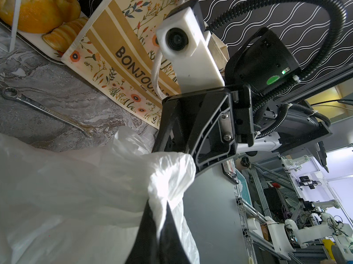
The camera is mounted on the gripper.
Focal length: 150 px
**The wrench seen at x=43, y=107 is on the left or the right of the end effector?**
Left!

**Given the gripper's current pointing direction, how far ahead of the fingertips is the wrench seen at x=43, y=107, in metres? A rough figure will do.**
0.22 metres in the pointing direction.

